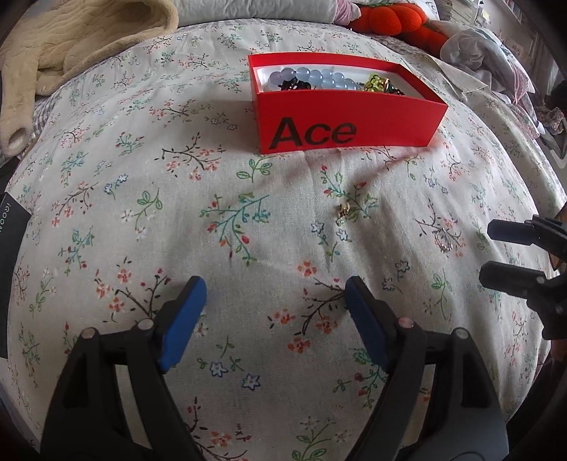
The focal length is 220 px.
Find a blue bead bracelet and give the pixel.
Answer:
(312, 78)

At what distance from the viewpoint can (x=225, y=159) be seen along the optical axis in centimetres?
16.1

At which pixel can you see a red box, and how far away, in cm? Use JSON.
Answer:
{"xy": [350, 122], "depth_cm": 15.0}

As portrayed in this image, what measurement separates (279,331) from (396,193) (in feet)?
0.415

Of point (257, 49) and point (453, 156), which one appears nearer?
point (453, 156)

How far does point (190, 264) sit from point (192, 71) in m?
0.338

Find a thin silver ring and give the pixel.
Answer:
(444,243)

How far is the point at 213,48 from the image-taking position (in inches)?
11.72

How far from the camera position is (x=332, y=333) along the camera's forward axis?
0.102 meters

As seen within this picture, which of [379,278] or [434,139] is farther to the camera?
[434,139]

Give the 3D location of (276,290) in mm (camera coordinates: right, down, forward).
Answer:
(2, 37, 115)

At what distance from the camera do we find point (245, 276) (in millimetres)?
119

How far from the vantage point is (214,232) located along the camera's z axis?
131 millimetres

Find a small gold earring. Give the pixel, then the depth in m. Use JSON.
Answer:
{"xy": [343, 212], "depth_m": 0.142}

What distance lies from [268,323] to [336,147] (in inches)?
5.77

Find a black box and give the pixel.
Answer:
(11, 227)

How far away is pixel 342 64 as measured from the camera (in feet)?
0.583

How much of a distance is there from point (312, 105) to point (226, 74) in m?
0.206

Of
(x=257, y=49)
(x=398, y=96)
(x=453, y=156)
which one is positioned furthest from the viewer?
(x=257, y=49)

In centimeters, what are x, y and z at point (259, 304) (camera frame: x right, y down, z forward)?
(-0.8, 4.3, 11.0)

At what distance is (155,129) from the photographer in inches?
7.13

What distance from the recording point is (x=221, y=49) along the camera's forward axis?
11.76 inches
